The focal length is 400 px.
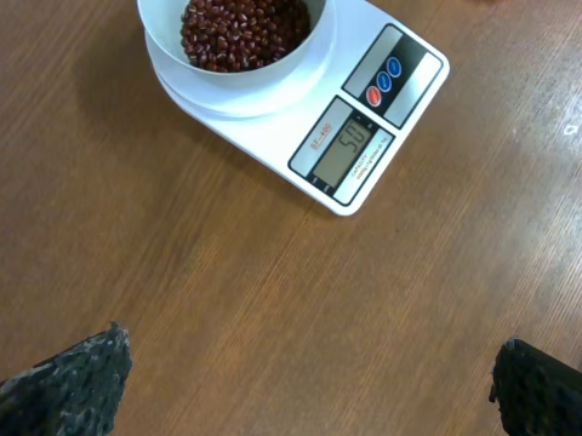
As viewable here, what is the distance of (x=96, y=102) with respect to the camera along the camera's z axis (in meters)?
0.335

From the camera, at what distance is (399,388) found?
0.927 feet

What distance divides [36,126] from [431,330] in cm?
35.4

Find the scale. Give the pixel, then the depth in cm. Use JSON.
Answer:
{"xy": [415, 73], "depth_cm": 30.1}

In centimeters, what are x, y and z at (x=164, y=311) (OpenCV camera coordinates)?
(-9.5, 7.1, 30.3)

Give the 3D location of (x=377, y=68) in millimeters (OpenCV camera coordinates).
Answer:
(67, -116, 300)

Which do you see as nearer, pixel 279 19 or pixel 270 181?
pixel 279 19

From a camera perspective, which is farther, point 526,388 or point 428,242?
point 428,242

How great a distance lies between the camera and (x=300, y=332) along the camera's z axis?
0.963 feet

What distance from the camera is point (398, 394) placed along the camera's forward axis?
0.282m

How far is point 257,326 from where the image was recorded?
0.973 ft

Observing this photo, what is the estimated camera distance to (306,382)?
28.8 cm

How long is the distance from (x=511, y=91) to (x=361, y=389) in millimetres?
265

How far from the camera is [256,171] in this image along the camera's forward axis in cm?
31.5

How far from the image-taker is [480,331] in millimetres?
284

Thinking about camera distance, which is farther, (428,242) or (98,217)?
(98,217)

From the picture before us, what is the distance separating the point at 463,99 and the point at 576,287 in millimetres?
171

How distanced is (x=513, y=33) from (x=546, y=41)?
2.8 centimetres
